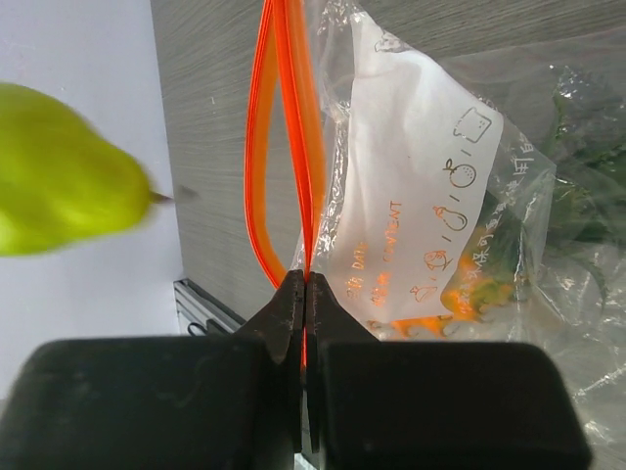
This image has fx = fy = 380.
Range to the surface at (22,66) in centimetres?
65.6cm

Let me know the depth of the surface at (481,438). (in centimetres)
3.0cm

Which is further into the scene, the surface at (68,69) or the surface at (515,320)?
the surface at (68,69)

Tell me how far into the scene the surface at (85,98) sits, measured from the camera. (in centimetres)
71.7cm

